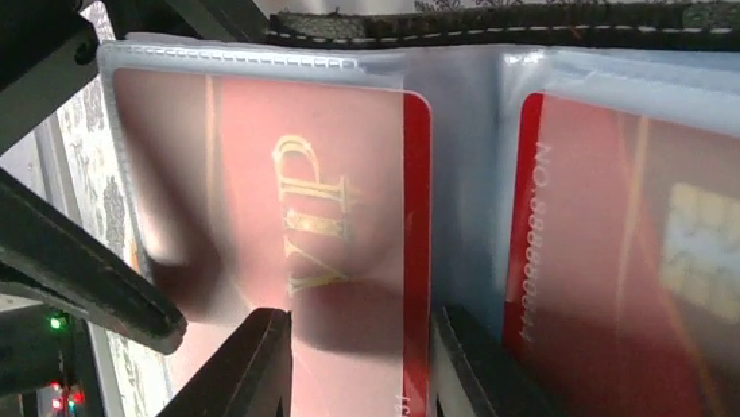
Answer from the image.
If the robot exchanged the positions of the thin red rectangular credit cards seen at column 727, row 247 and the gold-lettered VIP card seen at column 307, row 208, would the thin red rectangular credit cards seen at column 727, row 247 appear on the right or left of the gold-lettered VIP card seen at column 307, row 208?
left
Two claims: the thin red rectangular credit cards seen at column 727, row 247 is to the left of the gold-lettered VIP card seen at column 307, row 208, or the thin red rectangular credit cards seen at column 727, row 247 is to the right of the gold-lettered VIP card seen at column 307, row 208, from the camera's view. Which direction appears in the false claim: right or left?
left
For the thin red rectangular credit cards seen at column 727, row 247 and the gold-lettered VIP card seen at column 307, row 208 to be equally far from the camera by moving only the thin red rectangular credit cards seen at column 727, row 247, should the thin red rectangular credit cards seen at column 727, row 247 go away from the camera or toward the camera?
away from the camera
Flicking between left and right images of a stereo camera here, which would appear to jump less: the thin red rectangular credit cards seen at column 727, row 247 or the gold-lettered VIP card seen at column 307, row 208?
the gold-lettered VIP card
